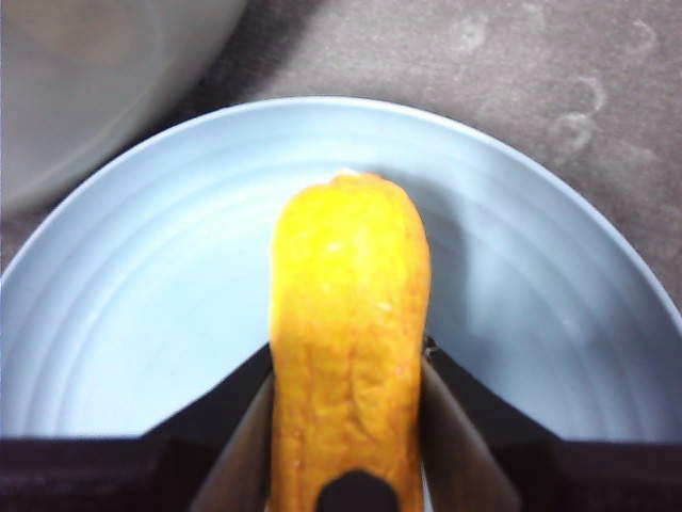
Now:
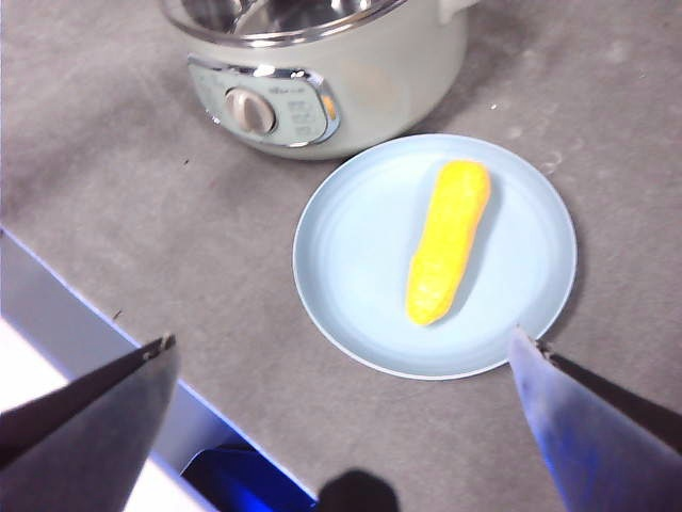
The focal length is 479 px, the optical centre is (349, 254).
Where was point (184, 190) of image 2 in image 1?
out of view
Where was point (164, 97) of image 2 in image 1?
out of view
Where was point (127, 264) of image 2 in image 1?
out of view
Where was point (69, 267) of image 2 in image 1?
out of view
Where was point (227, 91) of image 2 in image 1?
out of view
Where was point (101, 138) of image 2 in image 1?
out of view
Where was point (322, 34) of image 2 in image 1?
out of view
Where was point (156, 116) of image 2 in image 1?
out of view
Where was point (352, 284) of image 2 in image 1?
out of view
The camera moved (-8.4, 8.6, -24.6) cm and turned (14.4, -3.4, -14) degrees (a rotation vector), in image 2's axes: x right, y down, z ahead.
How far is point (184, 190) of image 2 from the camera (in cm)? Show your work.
Same point in image 1: out of view, so can't triangulate
Estimated depth: about 44.5 cm
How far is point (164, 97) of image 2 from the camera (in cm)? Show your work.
Same point in image 1: out of view, so can't triangulate
Estimated depth: about 51.0 cm
